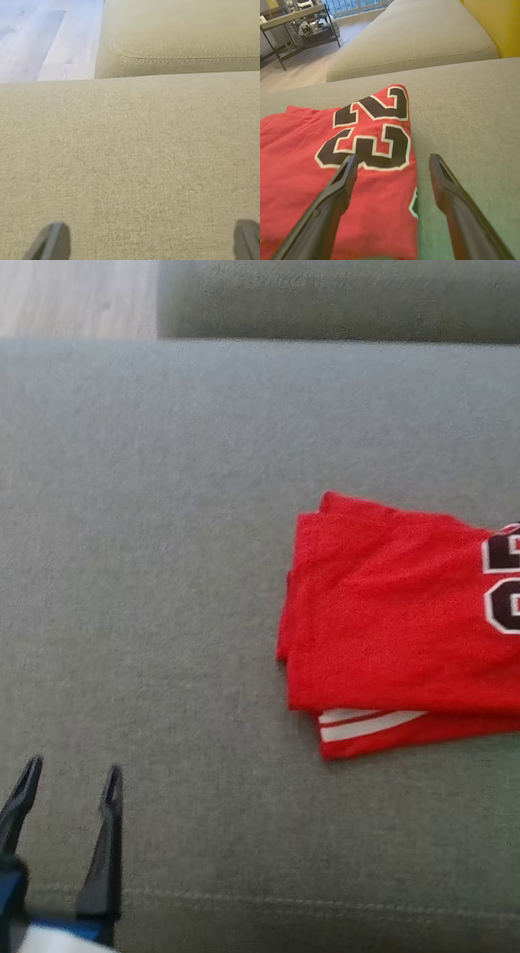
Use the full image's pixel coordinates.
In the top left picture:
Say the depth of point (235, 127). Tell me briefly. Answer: Point (235, 127) has a depth from the camera of 36 centimeters.
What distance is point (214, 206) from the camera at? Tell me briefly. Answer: Point (214, 206) has a depth from the camera of 27 centimeters.
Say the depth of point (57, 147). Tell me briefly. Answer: From the viewpoint of this photo, point (57, 147) is 35 centimeters away.
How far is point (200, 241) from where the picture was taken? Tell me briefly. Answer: The distance from the camera to point (200, 241) is 25 centimeters.
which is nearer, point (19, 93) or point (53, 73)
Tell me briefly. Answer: In the depth comparison of point (19, 93) and point (53, 73), the closer one is point (19, 93).
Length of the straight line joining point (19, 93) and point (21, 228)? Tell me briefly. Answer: The direct distance between point (19, 93) and point (21, 228) works out to 25 centimeters.
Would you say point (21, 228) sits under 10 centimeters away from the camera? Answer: no
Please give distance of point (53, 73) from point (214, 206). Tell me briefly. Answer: The Euclidean distance from point (53, 73) to point (214, 206) measures 142 centimeters.
